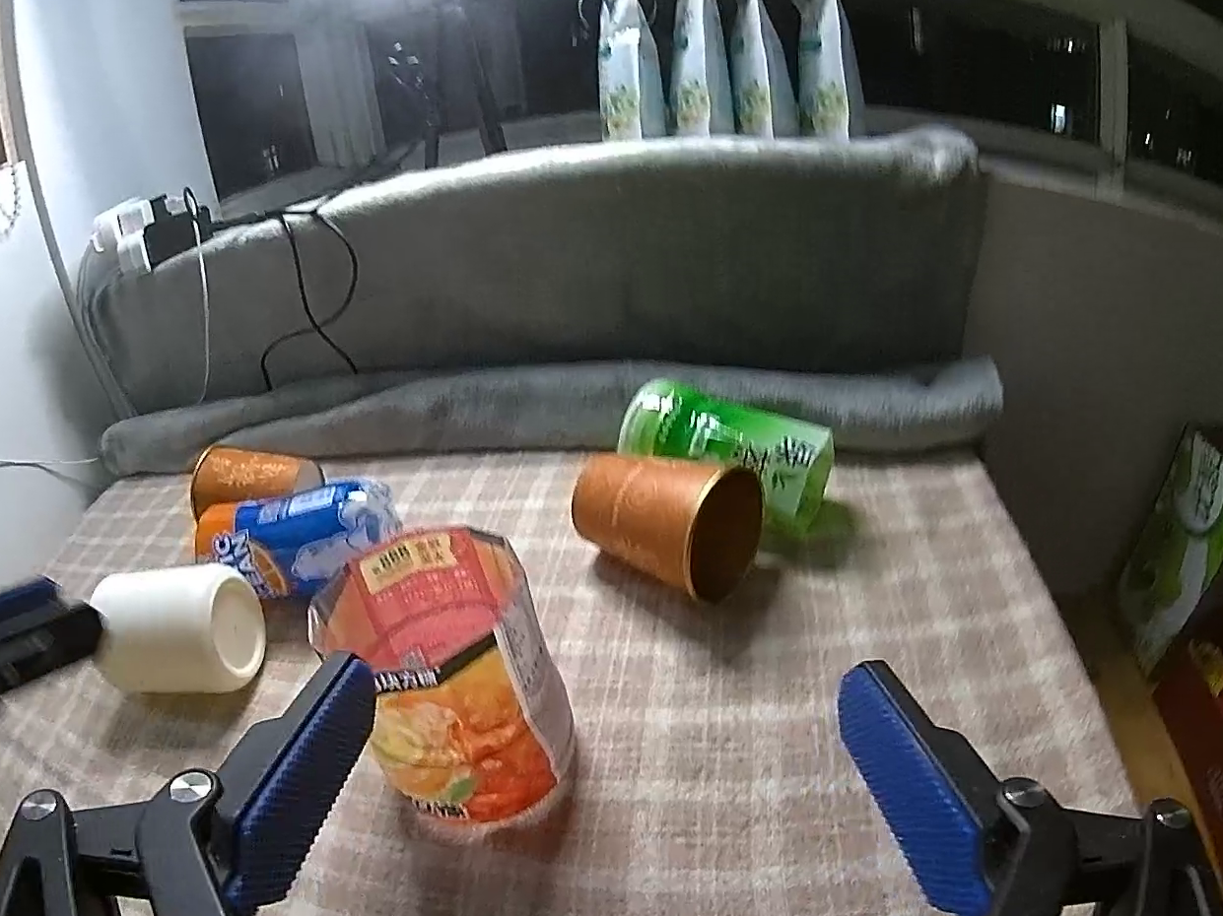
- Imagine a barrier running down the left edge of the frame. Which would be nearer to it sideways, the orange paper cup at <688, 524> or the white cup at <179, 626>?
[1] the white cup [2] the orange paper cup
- 1
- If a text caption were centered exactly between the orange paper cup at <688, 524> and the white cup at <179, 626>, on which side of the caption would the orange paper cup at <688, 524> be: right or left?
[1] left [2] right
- 2
